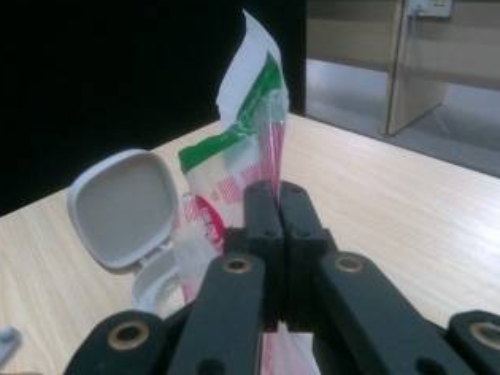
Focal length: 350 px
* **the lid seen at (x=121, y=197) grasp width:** 3.0 inches
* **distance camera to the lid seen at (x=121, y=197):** 9.0 inches
